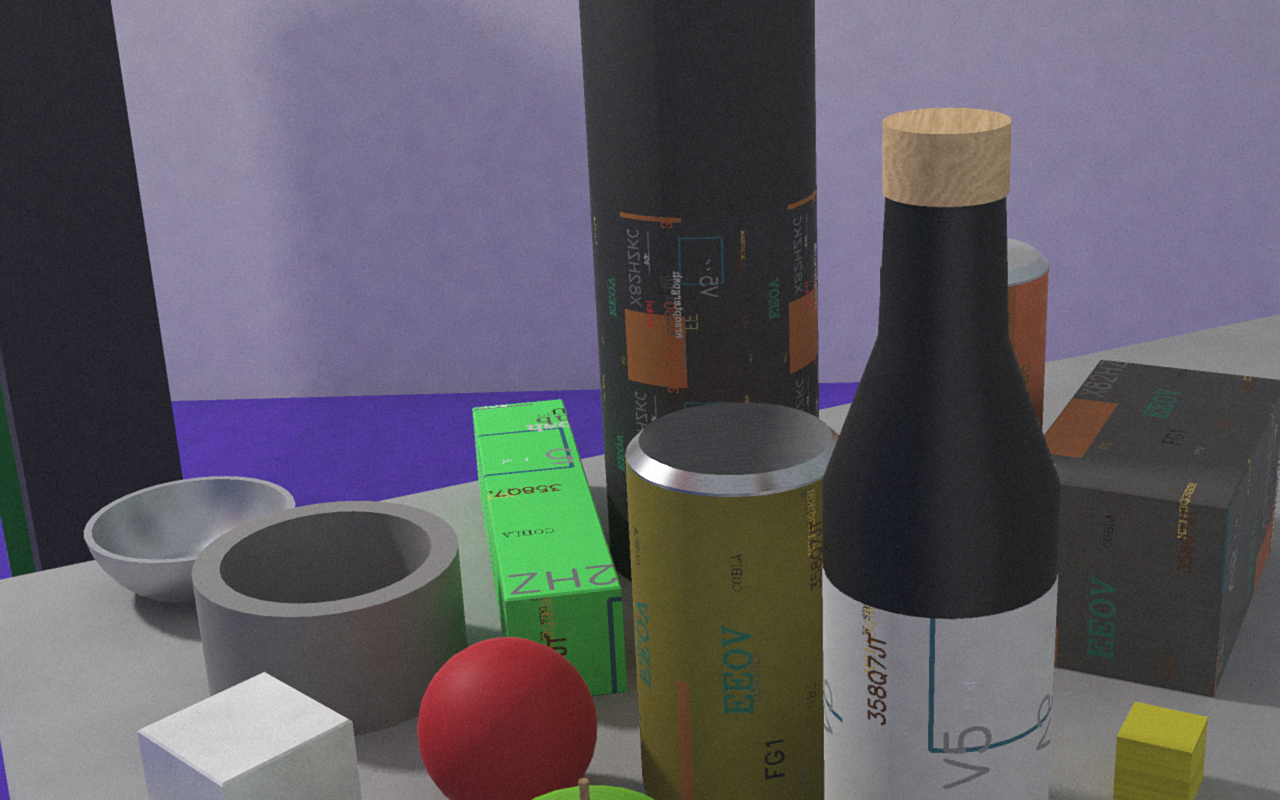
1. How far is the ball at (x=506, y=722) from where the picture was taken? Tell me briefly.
20.5 inches from the camera.
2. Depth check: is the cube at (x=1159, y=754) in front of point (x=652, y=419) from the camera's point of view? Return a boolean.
true
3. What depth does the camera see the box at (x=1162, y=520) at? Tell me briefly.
Around 23.1 inches.
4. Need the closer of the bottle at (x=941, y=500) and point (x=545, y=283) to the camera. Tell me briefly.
The bottle at (x=941, y=500) sits closer.
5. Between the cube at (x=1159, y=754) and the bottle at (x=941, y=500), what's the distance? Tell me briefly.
Approximately 6.7 inches.
